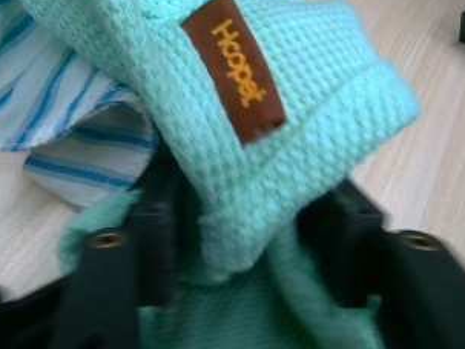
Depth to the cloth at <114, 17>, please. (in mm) approx. 69 millimeters
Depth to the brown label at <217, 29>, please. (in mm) approx. 72 millimeters
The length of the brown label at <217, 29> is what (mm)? approx. 31 millimeters
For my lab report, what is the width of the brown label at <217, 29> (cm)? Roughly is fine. approx. 1 centimeter
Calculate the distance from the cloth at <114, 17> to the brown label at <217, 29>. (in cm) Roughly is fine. approx. 2 centimeters
